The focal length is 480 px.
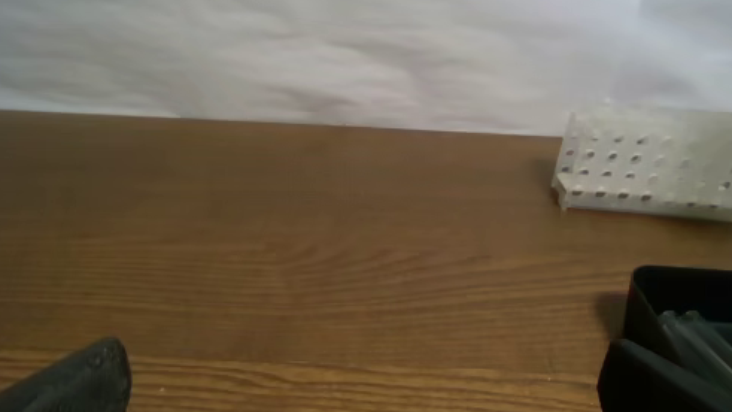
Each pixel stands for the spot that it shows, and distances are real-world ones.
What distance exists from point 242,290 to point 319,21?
346 mm

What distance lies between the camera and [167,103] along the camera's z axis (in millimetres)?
620

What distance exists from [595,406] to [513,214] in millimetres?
209

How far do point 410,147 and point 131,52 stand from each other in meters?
0.362

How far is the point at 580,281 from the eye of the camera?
1.271 ft

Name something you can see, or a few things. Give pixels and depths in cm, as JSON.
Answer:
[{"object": "tray", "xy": [670, 293], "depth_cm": 33.8}, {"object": "rack", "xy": [662, 166], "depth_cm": 44.8}, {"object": "creased white backdrop", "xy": [267, 11], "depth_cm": 55.6}]

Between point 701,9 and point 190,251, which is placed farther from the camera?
point 701,9

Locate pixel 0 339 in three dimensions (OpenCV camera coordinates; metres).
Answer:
(-0.237, 0.087, 0.312)

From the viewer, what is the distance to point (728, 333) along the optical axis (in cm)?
34.0

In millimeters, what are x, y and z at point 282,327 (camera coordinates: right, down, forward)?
(-57, 83, 332)

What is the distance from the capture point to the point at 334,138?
23.25 inches

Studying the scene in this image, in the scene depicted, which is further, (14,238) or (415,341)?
(14,238)

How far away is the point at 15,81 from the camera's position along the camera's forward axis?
1.996 ft

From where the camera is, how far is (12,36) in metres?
0.578

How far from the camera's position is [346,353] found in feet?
1.035

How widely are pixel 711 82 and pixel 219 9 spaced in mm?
604

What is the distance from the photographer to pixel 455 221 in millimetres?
452

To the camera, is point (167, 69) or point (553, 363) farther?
point (167, 69)
